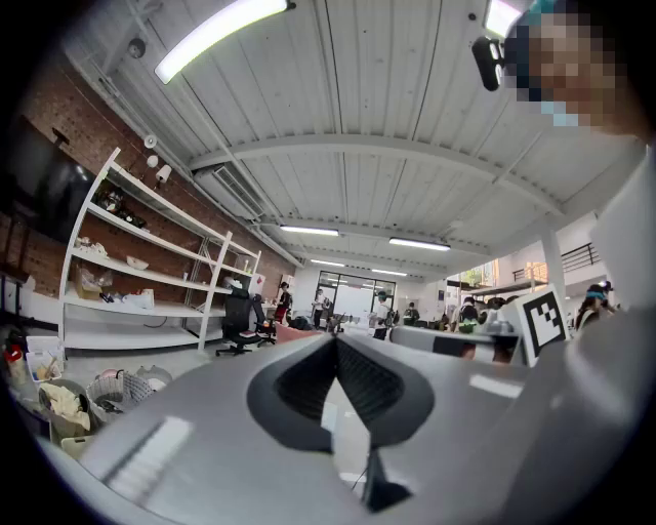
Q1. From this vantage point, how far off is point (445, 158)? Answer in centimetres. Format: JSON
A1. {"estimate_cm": 109.4}

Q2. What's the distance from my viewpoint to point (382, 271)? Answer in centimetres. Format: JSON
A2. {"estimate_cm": 476.1}

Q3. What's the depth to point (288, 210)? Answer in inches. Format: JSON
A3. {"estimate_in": 121.7}

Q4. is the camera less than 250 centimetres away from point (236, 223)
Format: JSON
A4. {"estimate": false}

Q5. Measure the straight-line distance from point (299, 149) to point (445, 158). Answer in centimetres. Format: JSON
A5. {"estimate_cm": 145.0}

